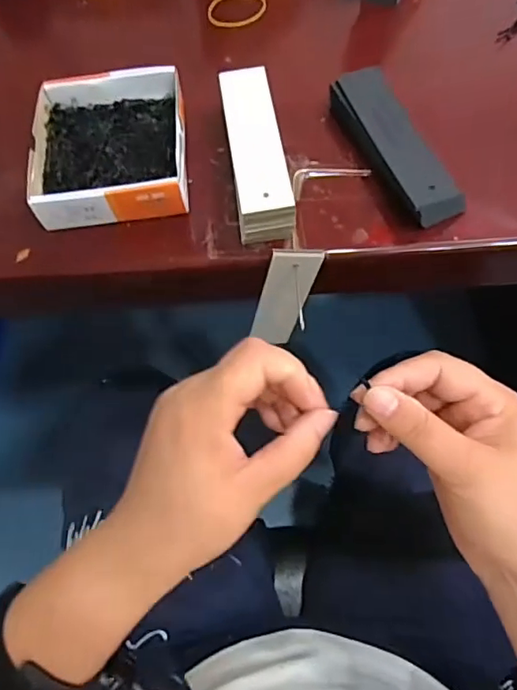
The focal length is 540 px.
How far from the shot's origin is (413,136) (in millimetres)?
345

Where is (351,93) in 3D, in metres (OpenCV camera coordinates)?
(0.064, -0.174, 0.366)

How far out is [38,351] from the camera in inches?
48.77

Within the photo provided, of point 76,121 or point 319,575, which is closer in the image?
point 76,121

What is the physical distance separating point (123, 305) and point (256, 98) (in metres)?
0.847

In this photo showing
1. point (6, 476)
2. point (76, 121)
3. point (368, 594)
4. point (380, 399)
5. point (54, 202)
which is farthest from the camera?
point (6, 476)

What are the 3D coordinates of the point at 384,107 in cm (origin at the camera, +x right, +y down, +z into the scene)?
(8.5, -16.1, 36.1)

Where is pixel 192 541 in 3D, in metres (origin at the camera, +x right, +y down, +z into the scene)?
(-0.030, 0.087, 0.241)

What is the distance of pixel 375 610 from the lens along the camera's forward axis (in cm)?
49.8

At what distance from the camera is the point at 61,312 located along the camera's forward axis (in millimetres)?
1275

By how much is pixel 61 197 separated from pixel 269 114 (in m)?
0.145

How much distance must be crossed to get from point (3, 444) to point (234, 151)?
0.874 m

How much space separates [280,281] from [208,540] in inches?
6.65

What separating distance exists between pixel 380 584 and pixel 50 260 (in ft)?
1.308

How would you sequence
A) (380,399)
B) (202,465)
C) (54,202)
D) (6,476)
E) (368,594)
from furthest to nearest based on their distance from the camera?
(6,476) > (368,594) > (54,202) > (380,399) > (202,465)

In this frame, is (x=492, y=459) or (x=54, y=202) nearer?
(x=492, y=459)

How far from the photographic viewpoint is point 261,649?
0.363 metres

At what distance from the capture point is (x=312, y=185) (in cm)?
35.9

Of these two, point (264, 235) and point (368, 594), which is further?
point (368, 594)

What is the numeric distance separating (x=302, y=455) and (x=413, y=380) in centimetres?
6.6

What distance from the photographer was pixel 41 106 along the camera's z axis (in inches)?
14.62

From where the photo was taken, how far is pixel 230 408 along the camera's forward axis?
0.764 feet

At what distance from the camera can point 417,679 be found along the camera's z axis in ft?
1.184
